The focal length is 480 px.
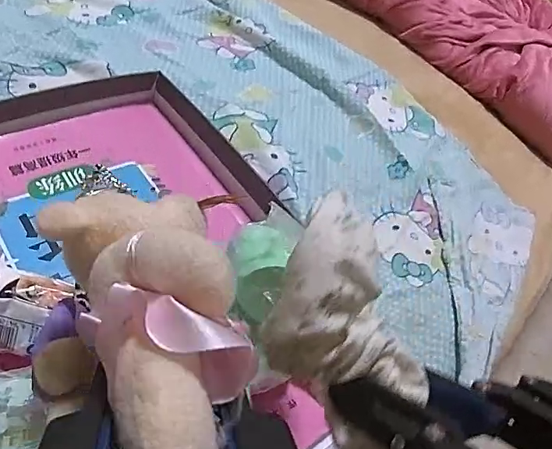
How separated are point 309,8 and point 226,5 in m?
0.169

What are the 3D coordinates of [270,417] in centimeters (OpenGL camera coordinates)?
(0.0, -4.1, -9.8)

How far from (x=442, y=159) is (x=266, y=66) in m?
0.211

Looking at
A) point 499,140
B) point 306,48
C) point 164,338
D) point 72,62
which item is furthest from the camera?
point 499,140

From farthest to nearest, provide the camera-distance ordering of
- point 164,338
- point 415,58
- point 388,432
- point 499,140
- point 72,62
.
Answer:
point 415,58 > point 499,140 > point 72,62 > point 388,432 > point 164,338

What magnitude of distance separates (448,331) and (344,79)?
0.983ft

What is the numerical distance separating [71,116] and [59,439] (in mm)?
304

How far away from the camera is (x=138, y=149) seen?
1.124ft

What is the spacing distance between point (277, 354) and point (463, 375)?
0.233 meters

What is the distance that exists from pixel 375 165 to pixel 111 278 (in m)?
0.368

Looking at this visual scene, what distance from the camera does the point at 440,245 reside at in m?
0.416

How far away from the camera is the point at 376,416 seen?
15.4cm

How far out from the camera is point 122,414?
8.9cm

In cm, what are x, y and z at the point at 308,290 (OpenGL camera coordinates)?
(1.1, -2.1, -15.5)

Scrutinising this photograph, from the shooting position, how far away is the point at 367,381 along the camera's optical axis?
0.163 metres

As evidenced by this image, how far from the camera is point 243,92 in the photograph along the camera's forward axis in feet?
1.456

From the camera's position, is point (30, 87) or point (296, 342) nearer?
point (296, 342)

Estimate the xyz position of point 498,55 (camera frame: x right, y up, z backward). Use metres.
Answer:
(0.357, 0.259, -0.658)

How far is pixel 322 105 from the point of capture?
46.9cm

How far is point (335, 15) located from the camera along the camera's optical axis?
0.677 meters

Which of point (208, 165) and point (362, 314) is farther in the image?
point (208, 165)

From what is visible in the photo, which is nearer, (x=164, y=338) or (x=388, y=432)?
(x=164, y=338)

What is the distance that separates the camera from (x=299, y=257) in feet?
0.517
